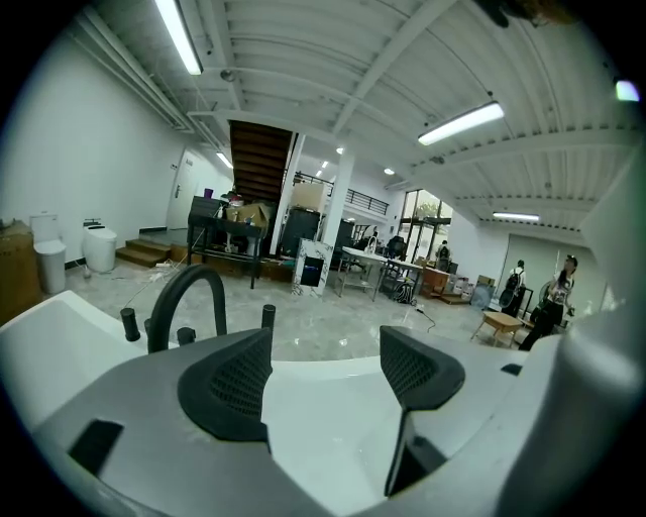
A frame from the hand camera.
Relative to the camera, point 354,326 sits at a depth of 169 centimeters.
Comparing point 301,233 with point 305,331, the nearer to the camera is point 305,331.
In camera coordinates, point 218,248 has a depth of 209 centimeters.
The image puts point 348,133 at a depth of 233 centimeters.
The distance between the lens and point 426,293 is 356 centimeters.
